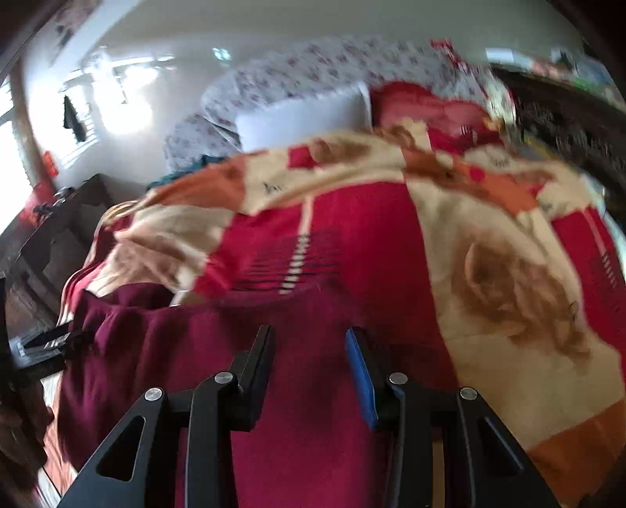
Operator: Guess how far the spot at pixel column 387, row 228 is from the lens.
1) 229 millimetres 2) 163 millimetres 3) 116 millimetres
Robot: 1
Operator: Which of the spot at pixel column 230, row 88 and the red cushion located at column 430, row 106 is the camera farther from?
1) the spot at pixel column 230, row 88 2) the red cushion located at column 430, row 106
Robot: 1
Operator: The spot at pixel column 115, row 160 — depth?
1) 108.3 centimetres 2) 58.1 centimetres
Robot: 1
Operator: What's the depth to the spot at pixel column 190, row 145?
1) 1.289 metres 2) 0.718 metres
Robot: 2
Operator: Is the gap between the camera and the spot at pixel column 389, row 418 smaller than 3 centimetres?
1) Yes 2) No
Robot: 2
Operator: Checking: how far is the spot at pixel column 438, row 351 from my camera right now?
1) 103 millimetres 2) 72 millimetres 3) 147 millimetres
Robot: 3
